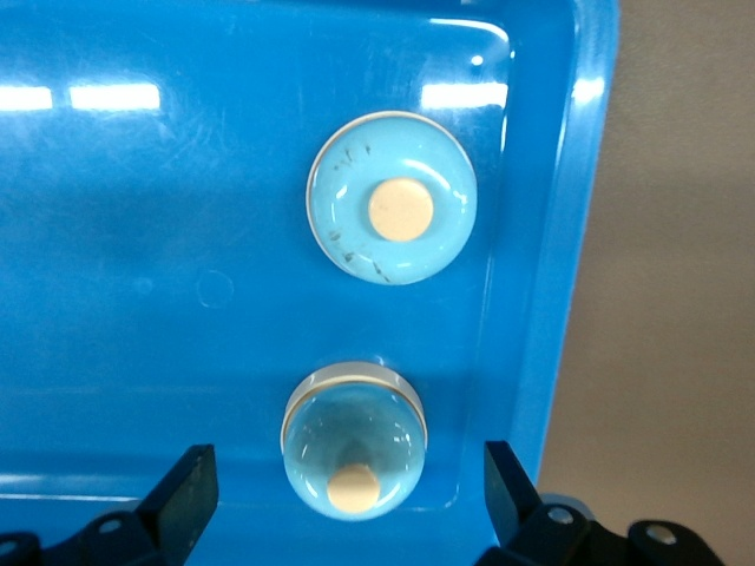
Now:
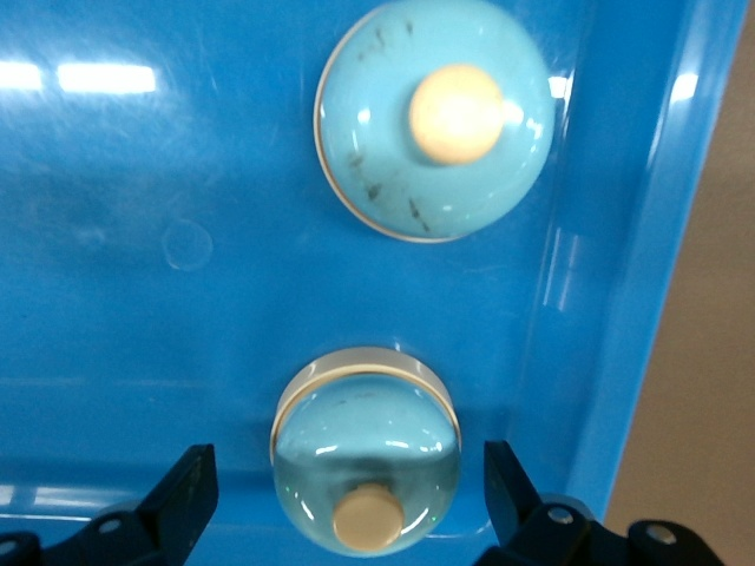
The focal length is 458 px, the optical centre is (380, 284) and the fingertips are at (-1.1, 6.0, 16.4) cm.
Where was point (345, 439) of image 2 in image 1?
[336, 432]
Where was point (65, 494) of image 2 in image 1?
[92, 480]
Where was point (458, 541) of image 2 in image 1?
[431, 513]
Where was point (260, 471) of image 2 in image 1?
[273, 458]
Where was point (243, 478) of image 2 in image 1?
[260, 465]
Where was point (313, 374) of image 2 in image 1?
[312, 383]
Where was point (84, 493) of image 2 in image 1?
[111, 479]
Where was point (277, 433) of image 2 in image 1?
[286, 428]
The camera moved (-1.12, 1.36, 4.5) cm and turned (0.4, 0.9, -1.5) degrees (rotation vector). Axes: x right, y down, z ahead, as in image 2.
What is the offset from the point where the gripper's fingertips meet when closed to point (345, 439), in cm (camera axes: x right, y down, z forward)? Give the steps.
Same point in image 1: (336, 432)
Lens distortion: small
Corrected for the turn = (336, 432) rotated by (-0.4, -0.9, 1.5) degrees = (325, 434)
Parallax in x = 325 - 345 = -20 px
Pixels from centre = 325 - 380 = -55 px
Depth = (focal length * move right - pixels from centre * move ahead) / parallax = (458 * (-1.12) - (-55) * 4.5) / (-20) = (-512.96 - (-247.5)) / (-20) = -265.46 / (-20) = 13.3 cm
Right of the camera = (x - centre x) * depth / focal length = (345 - 380) * 13.3 / 458 = -1.0 cm
Down from the camera = (y - centre y) * depth / focal length = (439 - 284) * 13.3 / 458 = 4.5 cm
Offset = (right, down, depth) - fingertips = (-1.0, 4.5, 13.3) - (-1.1, 6.0, 16.4) = (0.1, -1.5, -3.1) cm
Between the fingers? no
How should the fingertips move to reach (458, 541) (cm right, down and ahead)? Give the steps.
Same point in image 1: (431, 513)
Lens distortion: small
Corrected for the turn = (431, 513) rotated by (-0.4, -0.9, 1.5) degrees = (418, 518)
Parallax in x = 418 - 458 = -40 px
Pixels from centre = 418 - 380 = 38 px
Depth = (focal length * move right - pixels from centre * move ahead) / parallax = (458 * (-1.12) - 38 * 4.5) / (-40) = (-512.96 - 171) / (-40) = -683.96 / (-40) = 17.1 cm
Right of the camera = (x - centre x) * depth / focal length = (458 - 380) * 17.1 / 458 = 2.9 cm
Down from the camera = (y - centre y) * depth / focal length = (541 - 284) * 17.1 / 458 = 9.6 cm
Offset = (right, down, depth) - fingertips = (2.9, 9.6, 17.1) - (-1.1, 6.0, 16.4) = (4.0, 3.6, 0.7) cm
Between the fingers? no
